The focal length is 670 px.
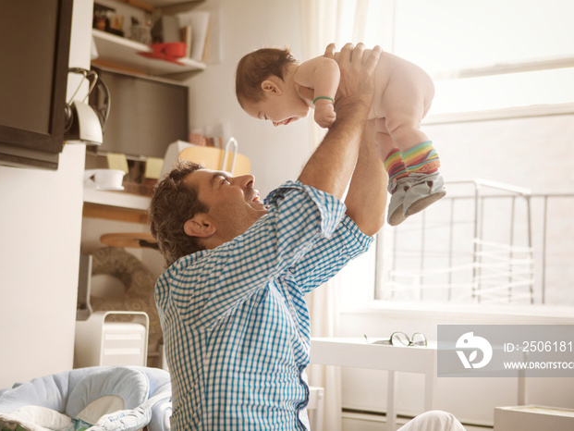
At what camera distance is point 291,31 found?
3693mm

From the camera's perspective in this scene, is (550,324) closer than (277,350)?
No

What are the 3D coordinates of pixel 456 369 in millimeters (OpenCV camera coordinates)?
(601, 547, 2371)

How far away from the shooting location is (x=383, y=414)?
3.29 meters

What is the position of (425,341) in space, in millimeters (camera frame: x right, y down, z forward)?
(477, 434, 2294)

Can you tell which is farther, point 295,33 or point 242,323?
point 295,33

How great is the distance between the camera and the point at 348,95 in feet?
3.70

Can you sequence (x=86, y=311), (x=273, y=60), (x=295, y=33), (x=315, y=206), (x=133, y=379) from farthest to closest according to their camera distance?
(x=295, y=33), (x=86, y=311), (x=133, y=379), (x=273, y=60), (x=315, y=206)

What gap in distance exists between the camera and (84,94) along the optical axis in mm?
2655

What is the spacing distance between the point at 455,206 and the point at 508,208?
0.87ft

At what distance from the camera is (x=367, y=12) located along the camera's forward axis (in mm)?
3333

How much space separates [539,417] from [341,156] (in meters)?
1.58

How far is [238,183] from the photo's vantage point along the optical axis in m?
1.38

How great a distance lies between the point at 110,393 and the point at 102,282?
5.43 feet

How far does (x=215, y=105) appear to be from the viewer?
401cm

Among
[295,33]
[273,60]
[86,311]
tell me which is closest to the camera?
[273,60]

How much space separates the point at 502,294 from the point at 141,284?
1.90 metres

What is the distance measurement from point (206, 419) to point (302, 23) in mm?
2788

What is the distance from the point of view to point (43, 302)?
95.5 inches

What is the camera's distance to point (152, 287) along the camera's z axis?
368cm

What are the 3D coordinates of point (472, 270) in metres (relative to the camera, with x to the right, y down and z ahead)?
(0.95, 0.28, 3.40)

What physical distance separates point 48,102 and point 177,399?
144cm
